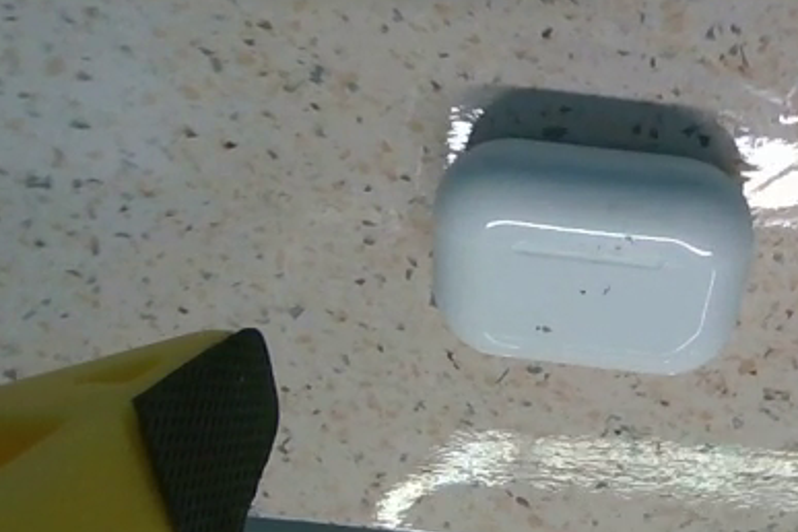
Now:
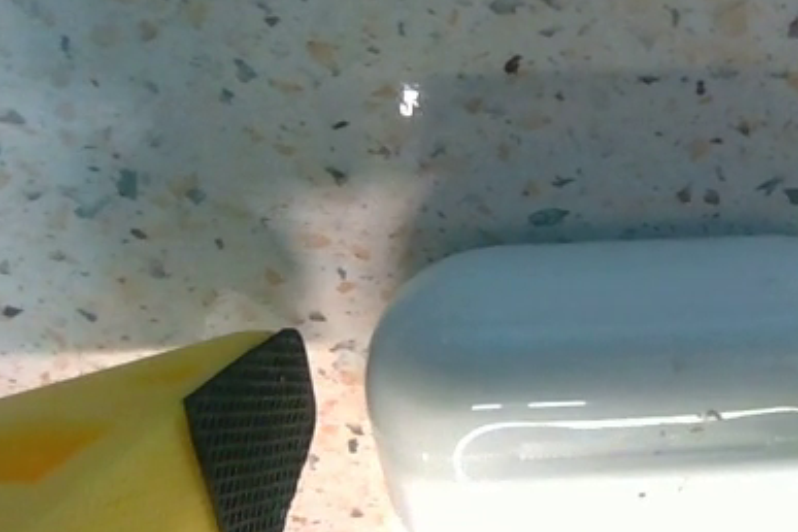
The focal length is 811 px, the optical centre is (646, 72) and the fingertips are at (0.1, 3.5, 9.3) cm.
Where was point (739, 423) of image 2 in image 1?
[643, 247]
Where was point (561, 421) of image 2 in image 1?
[542, 225]
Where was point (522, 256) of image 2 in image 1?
[535, 145]
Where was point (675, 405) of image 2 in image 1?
[607, 227]
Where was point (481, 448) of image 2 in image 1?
[495, 236]
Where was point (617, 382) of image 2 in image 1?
[576, 210]
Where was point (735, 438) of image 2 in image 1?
[641, 259]
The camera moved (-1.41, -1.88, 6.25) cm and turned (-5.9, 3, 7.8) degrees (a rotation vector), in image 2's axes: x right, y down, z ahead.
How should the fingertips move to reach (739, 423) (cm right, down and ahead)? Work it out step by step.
In image 1: (643, 247)
Lens distortion: small
Without the rotation = (643, 247) rotated by (5.9, -3, -7.8) degrees = (619, 163)
Shift in y = 163 - 423 = -260 px
Pixels from centre = 163 - 72 = 91 px
Depth = (focal length * move down - pixels from centre * move ahead) / shift = (811 * (-1.88) - 91 * 6.25) / (-260) = (-1524.68 - 568.75) / (-260) = -2093.43 / (-260) = 8.1 cm
Right of the camera = (x - centre x) * depth / focal length = (739 - 646) * 8.1 / 811 = 0.9 cm
Down from the camera = (y - centre y) * depth / focal length = (423 - 72) * 8.1 / 811 = 3.5 cm
Offset = (right, down, depth) - fingertips = (0.9, 3.5, 8.1) - (0.1, 3.5, 9.3) = (0.8, 0.0, -1.2) cm
Between the fingers? yes
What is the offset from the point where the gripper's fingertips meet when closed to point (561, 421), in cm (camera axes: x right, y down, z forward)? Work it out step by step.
In image 1: (542, 225)
Lens distortion: small
Without the rotation = (542, 225) rotated by (5.9, -3, -7.8) degrees = (516, 156)
Shift in y = 156 - 421 = -265 px
Pixels from centre = 156 - 72 = 84 px
Depth = (focal length * move down - pixels from centre * move ahead) / shift = (811 * (-1.88) - 84 * 6.25) / (-265) = (-1524.68 - 525) / (-265) = -2049.68 / (-265) = 7.7 cm
Right of the camera = (x - centre x) * depth / focal length = (561 - 646) * 7.7 / 811 = -0.8 cm
Down from the camera = (y - centre y) * depth / focal length = (421 - 72) * 7.7 / 811 = 3.3 cm
Offset = (right, down, depth) - fingertips = (-0.8, 3.3, 7.7) - (0.1, 3.5, 9.3) = (-0.9, -0.2, -1.6) cm
Between the fingers? yes
